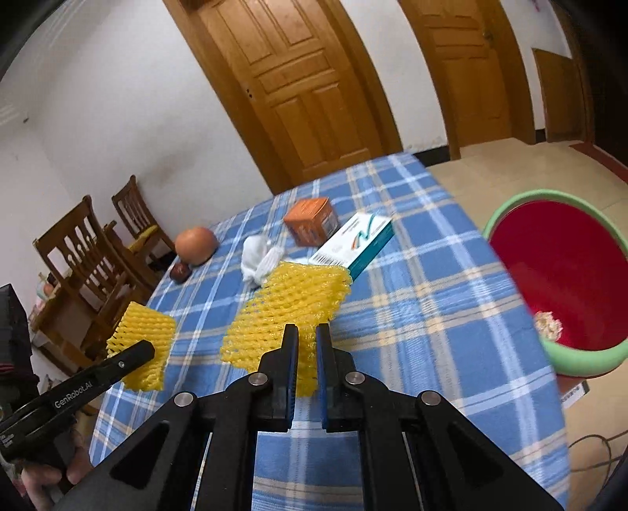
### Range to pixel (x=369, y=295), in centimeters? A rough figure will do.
21 centimeters

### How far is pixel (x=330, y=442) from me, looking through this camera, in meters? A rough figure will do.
0.13 meters

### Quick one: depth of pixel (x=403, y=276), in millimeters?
206 millimeters

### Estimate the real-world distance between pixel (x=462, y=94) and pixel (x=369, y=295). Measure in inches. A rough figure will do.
80 inches

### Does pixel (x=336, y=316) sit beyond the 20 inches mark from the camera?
no

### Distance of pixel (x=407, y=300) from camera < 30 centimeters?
yes

